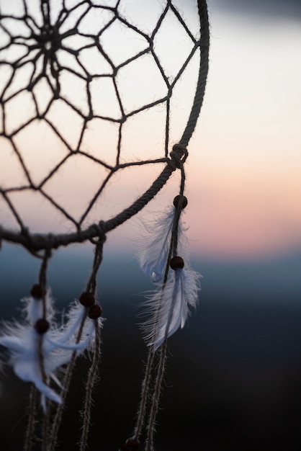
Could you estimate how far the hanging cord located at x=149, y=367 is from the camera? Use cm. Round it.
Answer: 48cm from the camera.
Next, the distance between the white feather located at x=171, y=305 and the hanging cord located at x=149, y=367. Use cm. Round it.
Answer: Approximately 4cm.
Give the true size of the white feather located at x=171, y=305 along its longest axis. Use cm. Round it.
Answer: It measures roughly 5cm.
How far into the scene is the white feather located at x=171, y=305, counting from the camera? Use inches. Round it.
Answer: About 19in from the camera.
